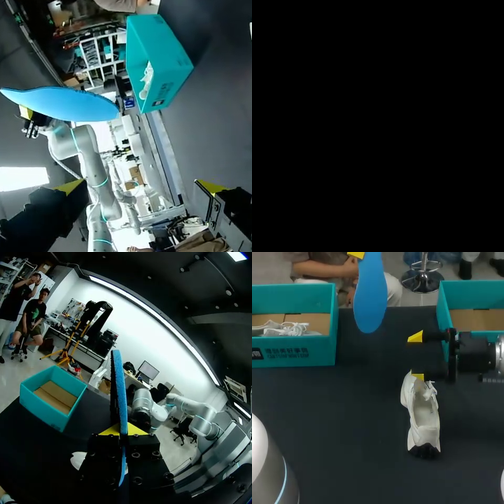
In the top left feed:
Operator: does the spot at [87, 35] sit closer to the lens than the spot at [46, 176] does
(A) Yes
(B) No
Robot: (B) No
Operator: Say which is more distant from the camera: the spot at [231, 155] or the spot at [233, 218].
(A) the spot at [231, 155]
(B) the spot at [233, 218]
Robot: (A) the spot at [231, 155]
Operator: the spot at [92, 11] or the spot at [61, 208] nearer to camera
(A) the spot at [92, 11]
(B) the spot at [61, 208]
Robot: (B) the spot at [61, 208]
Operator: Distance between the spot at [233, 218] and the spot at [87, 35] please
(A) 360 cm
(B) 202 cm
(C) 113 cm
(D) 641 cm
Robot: (A) 360 cm
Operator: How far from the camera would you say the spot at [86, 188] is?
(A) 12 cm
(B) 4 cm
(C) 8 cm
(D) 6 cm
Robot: (A) 12 cm
